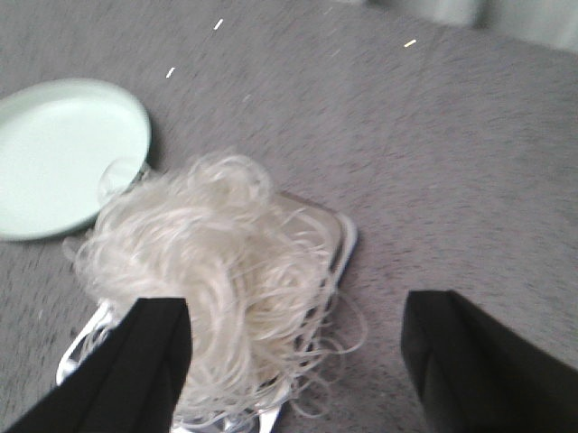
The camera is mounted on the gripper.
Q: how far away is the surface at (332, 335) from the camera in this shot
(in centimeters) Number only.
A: 33.4
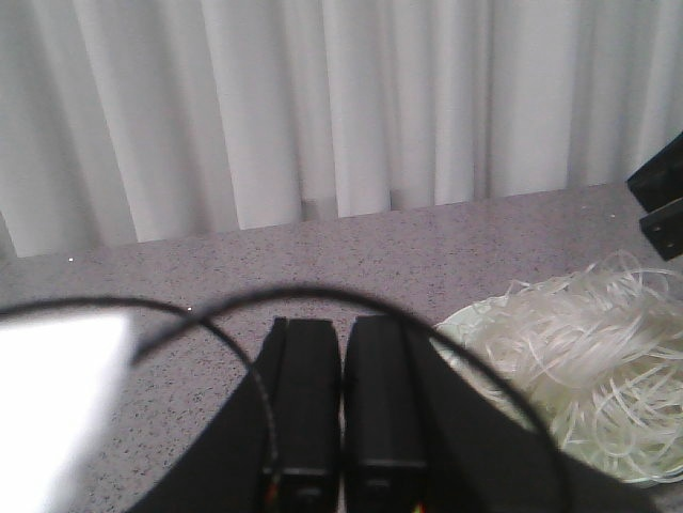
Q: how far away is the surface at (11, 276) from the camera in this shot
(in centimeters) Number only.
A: 63.1
